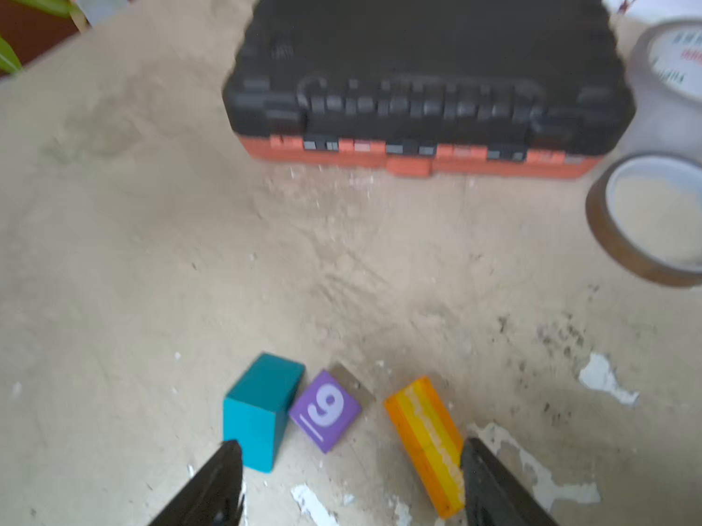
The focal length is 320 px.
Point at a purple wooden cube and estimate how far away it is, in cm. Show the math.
Position in the image: (324, 411)
Endpoints: (304, 391), (344, 431)
Apparent size = √((344 - 304)² + (431 - 391)²) = 57 px
True size ≈ 2.9 cm
Distance = focal length × true size / apparent size = 320 × 2.9 / 57 = 16.3 cm
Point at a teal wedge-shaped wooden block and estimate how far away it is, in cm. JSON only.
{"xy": [259, 400], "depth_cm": 16.5}
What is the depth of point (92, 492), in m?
0.18
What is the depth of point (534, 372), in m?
0.19
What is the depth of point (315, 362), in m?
0.20
